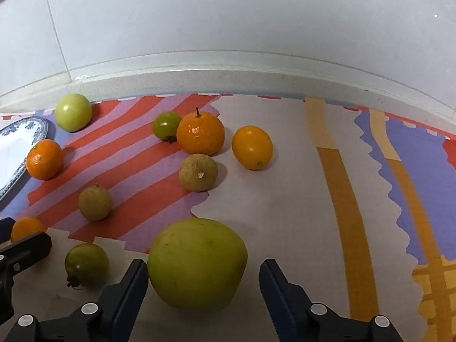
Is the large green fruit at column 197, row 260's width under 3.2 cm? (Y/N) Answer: N
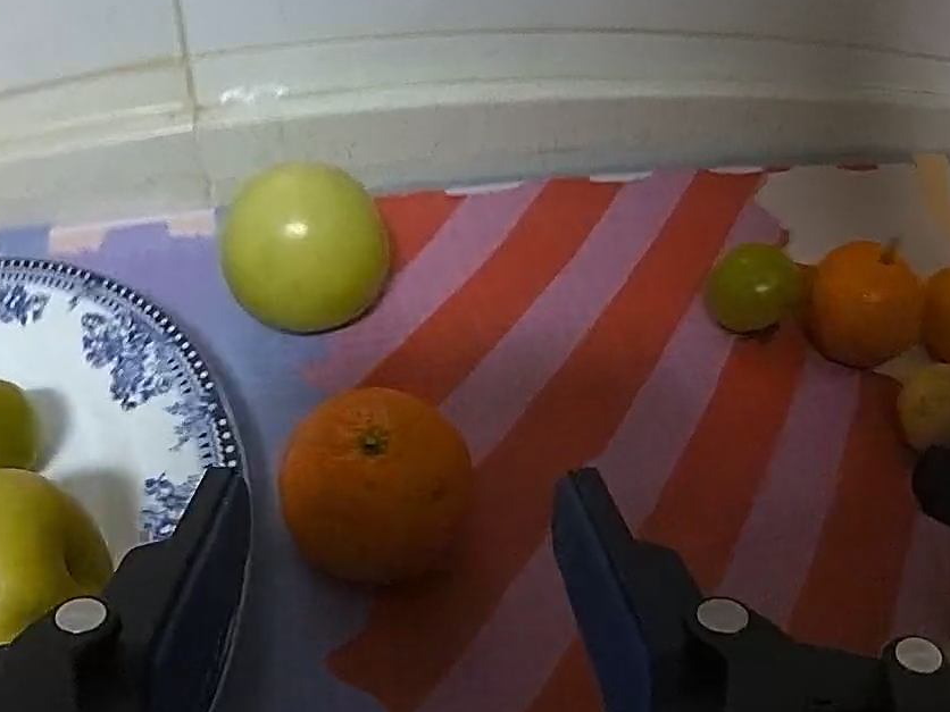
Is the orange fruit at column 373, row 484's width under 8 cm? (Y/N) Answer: Y
